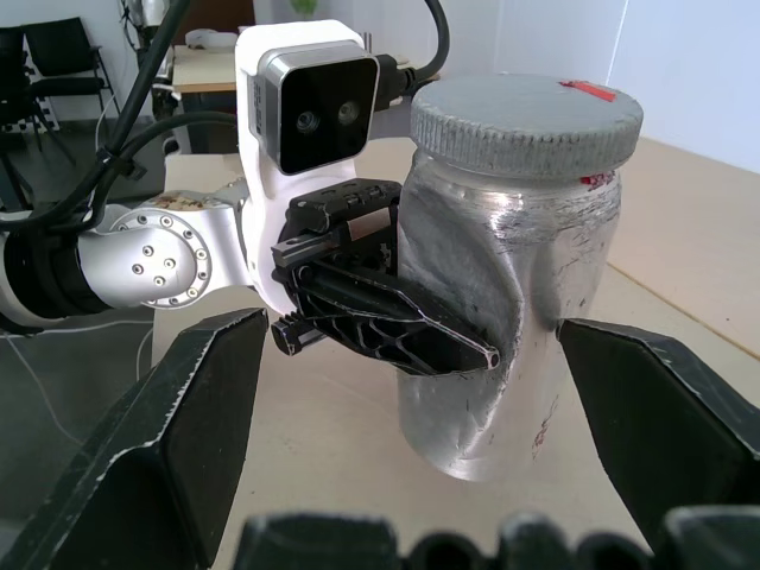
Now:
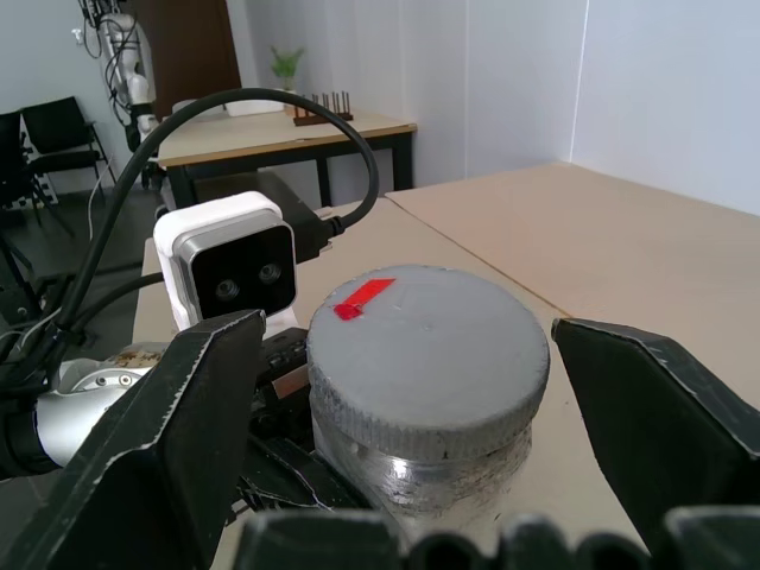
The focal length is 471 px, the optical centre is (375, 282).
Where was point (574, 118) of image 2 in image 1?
[608, 69]
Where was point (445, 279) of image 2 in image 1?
moved
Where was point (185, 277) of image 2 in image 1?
[268, 101]
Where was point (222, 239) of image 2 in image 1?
[312, 61]
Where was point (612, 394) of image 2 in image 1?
on the gripper
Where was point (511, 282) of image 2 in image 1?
hidden
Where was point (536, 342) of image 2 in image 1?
moved
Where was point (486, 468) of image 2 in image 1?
moved
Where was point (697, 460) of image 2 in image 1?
on the gripper
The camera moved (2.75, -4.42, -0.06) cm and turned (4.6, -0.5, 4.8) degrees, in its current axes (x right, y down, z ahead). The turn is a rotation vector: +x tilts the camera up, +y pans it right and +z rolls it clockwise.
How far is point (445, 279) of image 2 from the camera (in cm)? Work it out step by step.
Match in image 1: it moved, so can't triangulate
Estimated depth ~ 11.3 cm
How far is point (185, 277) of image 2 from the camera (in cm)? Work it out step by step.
Match in image 1: (268, 101)
Lens distortion: small
Corrected for the turn = (268, 101) rotated by (-4.6, 0.5, -4.8) degrees = (262, 152)
Shift in y = 152 - 277 = -125 px
Pixels from centre = 152 - 282 = -130 px
Depth = (focal length * move down - pixels from centre * move ahead) / shift = (471 * (-4.42) - (-130) * (-0.06)) / (-125) = (-2081.82 - 7.8) / (-125) = -2089.62 / (-125) = 16.7 cm
